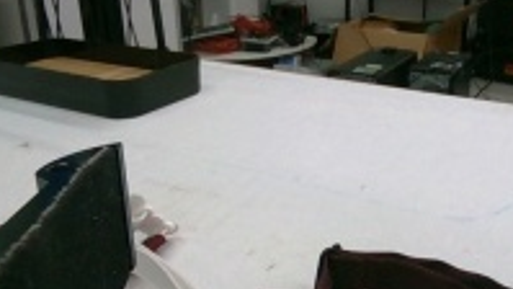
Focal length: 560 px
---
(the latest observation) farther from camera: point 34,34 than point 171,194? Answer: yes
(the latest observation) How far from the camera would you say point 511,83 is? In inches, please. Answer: 107.2 inches
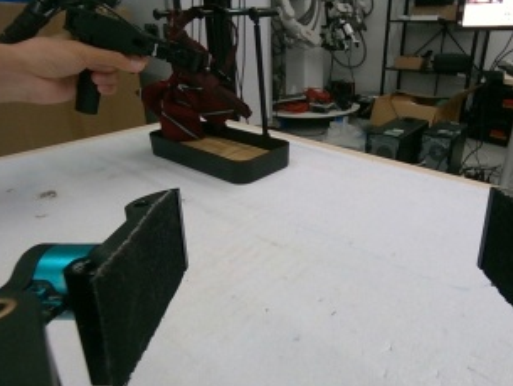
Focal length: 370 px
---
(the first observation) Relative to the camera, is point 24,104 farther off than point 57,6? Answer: no
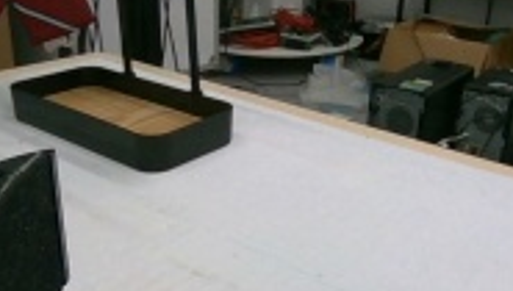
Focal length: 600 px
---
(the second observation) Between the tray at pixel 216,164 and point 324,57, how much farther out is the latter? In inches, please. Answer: 112.5 inches
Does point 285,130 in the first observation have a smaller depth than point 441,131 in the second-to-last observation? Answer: yes
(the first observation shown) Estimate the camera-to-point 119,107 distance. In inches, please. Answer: 16.6 inches
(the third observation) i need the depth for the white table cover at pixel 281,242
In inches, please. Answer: 14.0 inches
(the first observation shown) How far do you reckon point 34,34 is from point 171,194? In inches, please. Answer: 79.3 inches
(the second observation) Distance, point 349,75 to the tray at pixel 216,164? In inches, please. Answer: 130.8 inches
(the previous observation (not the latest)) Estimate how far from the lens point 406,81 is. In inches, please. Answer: 123.6 inches
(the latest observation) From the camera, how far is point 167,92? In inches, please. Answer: 21.4 inches
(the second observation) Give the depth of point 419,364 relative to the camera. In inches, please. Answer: 7.8 inches
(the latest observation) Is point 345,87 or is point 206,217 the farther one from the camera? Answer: point 345,87
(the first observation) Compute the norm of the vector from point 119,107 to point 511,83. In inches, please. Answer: 106.3 inches
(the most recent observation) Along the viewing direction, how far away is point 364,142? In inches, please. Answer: 19.9 inches
